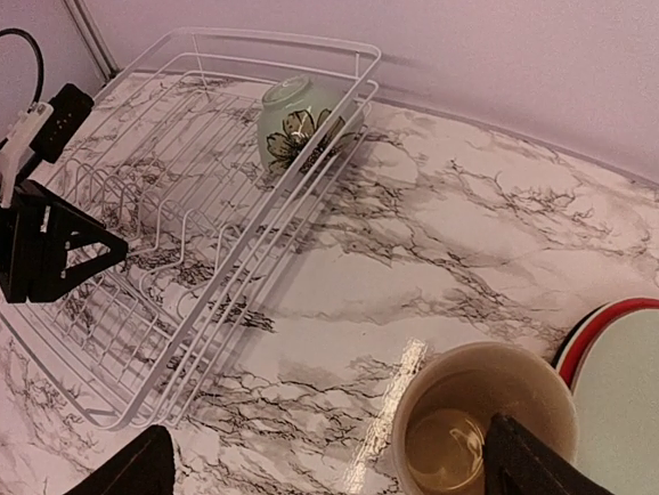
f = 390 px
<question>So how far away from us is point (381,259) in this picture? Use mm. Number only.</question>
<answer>364</answer>
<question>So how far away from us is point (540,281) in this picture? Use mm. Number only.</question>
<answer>332</answer>
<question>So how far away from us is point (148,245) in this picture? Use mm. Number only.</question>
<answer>406</answer>
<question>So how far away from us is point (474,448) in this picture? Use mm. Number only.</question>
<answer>257</answer>
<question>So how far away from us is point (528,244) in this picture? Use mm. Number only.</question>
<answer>353</answer>
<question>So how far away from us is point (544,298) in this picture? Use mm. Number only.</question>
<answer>322</answer>
